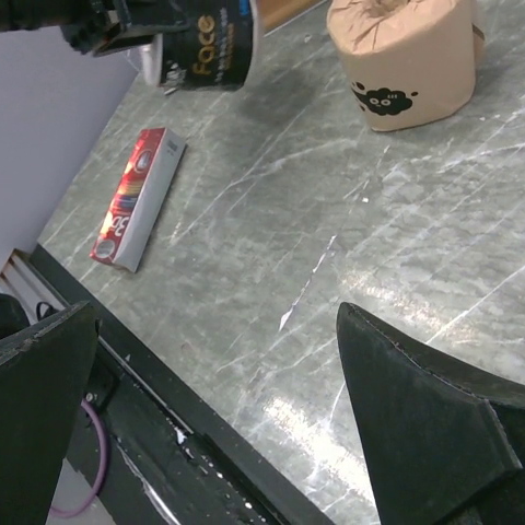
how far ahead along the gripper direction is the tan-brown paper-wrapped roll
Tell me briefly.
Approx. 25.8 centimeters.
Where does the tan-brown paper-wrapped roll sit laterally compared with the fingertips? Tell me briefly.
Maybe 14.2 centimeters to the right.
